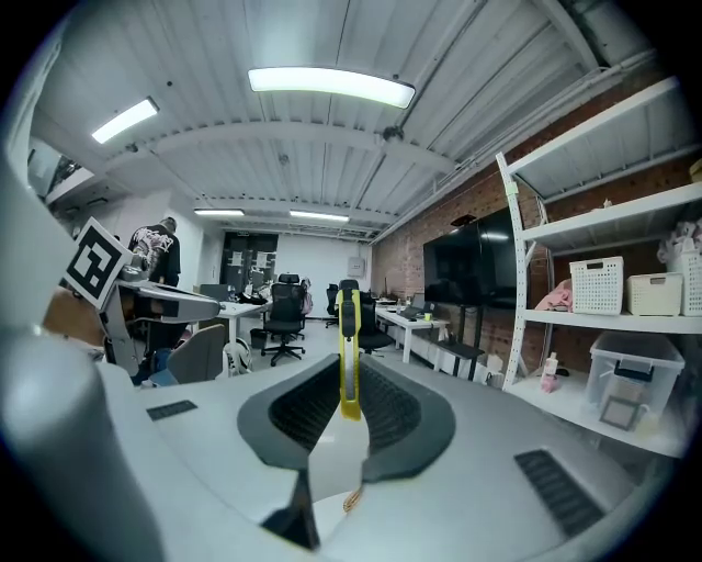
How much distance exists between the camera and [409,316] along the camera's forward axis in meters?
2.04

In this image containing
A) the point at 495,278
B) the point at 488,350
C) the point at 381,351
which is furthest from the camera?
the point at 381,351

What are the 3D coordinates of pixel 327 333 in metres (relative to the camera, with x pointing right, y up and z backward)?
(-0.611, -1.269, -3.902)

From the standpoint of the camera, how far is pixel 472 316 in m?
1.62

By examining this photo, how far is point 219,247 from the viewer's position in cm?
449.0

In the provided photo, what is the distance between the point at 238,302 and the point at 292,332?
0.99 meters

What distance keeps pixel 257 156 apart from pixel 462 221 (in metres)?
2.90

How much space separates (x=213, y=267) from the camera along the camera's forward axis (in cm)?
431.0

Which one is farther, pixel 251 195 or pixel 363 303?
pixel 251 195

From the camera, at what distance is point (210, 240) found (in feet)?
13.11

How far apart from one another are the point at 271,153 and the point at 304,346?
3.23m

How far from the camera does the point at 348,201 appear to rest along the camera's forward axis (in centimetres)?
339.5

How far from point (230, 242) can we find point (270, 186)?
9.795ft

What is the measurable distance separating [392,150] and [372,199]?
158.8 centimetres

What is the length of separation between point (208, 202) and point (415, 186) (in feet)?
15.07

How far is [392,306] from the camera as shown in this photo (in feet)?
10.03

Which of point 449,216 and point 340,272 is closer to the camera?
point 449,216

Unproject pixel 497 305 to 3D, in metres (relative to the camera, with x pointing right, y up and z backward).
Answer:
(1.080, -0.184, -0.998)

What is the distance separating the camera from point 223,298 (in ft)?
6.88

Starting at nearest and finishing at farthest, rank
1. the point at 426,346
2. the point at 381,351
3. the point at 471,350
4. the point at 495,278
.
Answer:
the point at 495,278
the point at 471,350
the point at 426,346
the point at 381,351

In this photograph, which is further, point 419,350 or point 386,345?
point 419,350

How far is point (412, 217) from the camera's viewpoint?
3089 millimetres

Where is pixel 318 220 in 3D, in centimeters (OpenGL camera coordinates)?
(-91.5, 164.5, -427.2)
